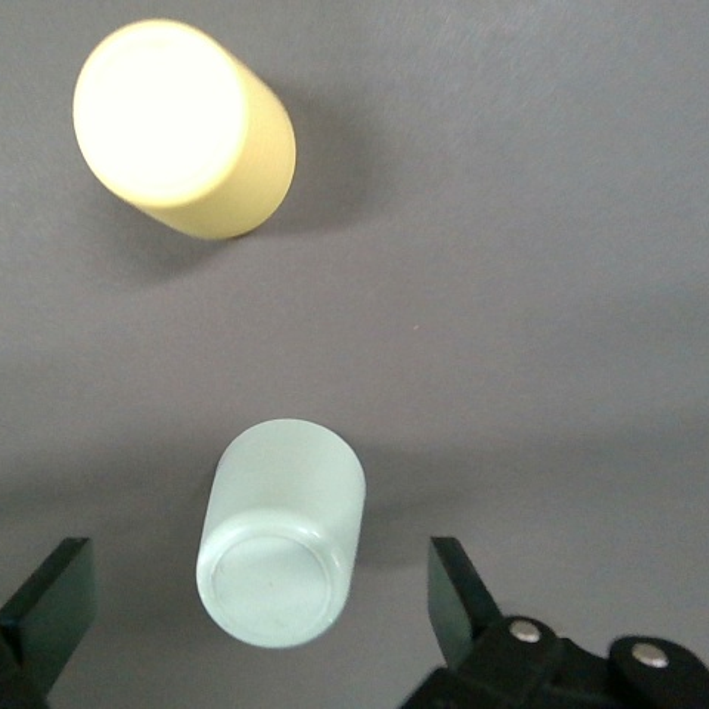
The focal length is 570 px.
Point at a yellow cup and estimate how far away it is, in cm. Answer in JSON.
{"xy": [186, 136], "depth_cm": 17.7}
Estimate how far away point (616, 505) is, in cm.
28.1
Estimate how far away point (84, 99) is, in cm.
17.7
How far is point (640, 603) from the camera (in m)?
0.29
